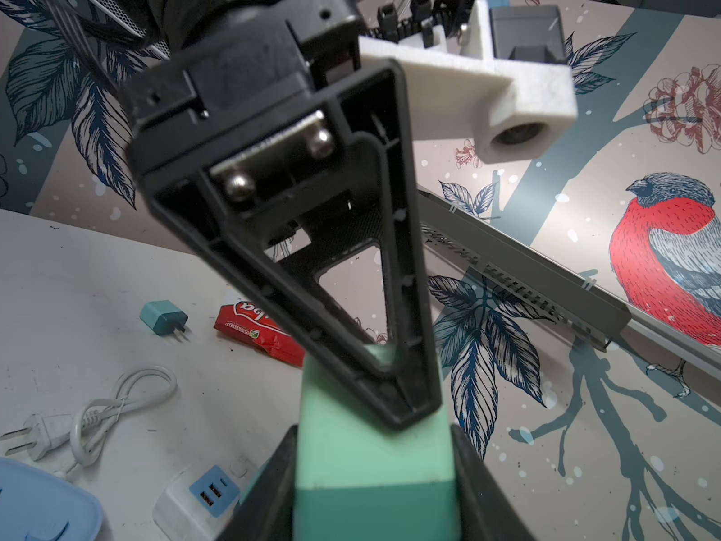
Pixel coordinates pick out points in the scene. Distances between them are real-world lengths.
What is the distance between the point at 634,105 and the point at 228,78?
31.22 inches

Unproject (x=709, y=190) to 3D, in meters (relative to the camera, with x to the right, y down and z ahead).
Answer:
(0.598, -0.128, 0.484)

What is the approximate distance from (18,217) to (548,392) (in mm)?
924

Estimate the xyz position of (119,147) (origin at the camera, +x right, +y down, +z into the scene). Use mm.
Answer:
(-463, -224, 609)

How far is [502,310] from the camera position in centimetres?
61.2

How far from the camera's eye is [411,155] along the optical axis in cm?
7.2

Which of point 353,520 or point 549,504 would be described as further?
point 549,504

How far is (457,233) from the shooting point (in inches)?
20.17

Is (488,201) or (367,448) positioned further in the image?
(488,201)

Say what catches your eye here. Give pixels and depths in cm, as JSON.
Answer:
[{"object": "mint-green plug", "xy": [365, 444], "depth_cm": 7.7}]

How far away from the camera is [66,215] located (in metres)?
0.609

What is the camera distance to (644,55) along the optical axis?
567 millimetres

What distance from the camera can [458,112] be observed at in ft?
0.393

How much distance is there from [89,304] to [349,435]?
0.496m

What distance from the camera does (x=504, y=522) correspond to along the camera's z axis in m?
0.059

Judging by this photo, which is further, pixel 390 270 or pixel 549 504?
pixel 549 504

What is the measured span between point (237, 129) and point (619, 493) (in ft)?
2.330

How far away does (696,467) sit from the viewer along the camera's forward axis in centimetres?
43.7
